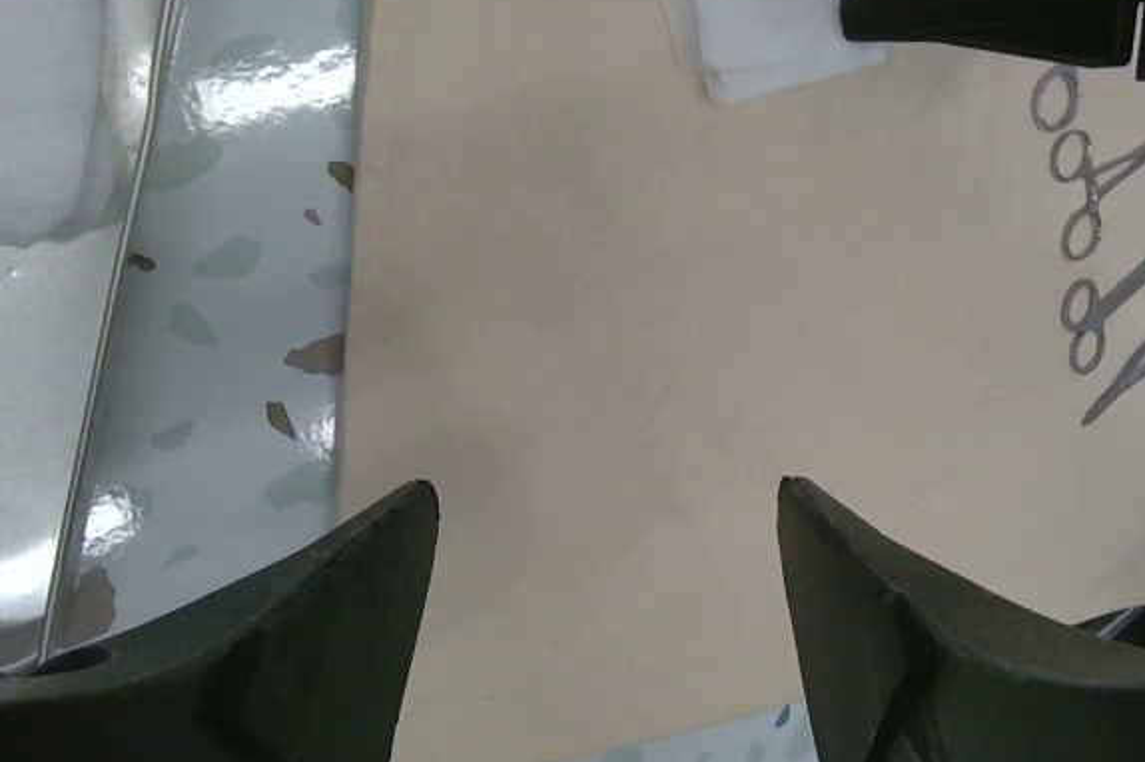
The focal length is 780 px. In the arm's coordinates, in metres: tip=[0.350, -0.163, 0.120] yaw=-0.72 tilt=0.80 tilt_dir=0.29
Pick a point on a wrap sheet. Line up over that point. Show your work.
Wrap sheet: pixel (599, 272)
Going straight down, the gripper lands at: (458, 382)
Gap right in the image ≈ 0.049 m
Gap up in the image ≈ 0.032 m
Image right, in the arm's axes = (cos(yaw), sin(yaw)) = (cos(-0.72), sin(-0.72)) = (0.752, -0.659)
Image up, in the arm's axes = (-sin(yaw), cos(yaw)) = (0.659, 0.752)
Move = gap right × image right + gap up × image up = 0.049 × (0.752, -0.659) + 0.032 × (0.659, 0.752) = (0.058, -0.008) m
Goal = tip + move = (0.350, -0.163) + (0.058, -0.008) = (0.408, -0.171) m
Distance to move = √(0.058² + (-0.008)²) = 0.059 m
Lined up already (within 0.02 m)? 0.059 ≥ 0.02, so no
